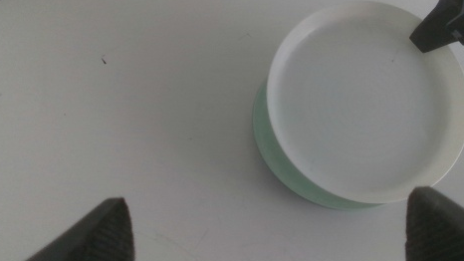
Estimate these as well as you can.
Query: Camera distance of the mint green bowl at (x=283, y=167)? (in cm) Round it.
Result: 42 centimetres
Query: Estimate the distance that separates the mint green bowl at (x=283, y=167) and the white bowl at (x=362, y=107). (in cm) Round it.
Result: 9 centimetres
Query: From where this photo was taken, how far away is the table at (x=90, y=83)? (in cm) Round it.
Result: 49 centimetres
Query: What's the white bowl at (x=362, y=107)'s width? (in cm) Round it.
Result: 18 centimetres
